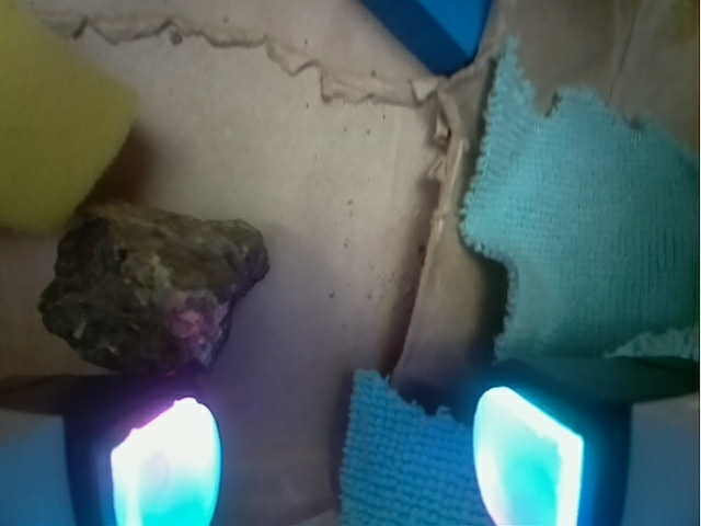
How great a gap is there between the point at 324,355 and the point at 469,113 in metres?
0.066

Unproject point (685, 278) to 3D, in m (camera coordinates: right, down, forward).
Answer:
(0.089, 0.003, 0.082)

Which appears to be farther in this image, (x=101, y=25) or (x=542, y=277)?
(x=542, y=277)

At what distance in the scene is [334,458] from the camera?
9.1cm

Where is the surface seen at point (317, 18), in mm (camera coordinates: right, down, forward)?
(-4, -56, 79)

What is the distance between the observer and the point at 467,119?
81 mm

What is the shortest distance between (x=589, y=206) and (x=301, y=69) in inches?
3.19

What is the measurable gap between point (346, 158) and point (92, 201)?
5.6 cm

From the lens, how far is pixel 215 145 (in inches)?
3.10

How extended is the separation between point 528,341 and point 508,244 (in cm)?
2.4

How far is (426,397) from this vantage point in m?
0.087

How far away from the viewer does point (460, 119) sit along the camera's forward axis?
81 millimetres

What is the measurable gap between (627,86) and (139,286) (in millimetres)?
128

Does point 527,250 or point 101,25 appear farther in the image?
point 527,250

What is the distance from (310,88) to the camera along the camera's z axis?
0.082m

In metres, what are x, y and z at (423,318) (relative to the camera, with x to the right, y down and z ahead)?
(0.021, 0.012, 0.085)

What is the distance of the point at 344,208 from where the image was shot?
88mm

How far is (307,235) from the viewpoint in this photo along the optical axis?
3.38 inches

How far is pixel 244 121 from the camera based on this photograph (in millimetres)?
80

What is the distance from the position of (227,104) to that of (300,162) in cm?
2.0
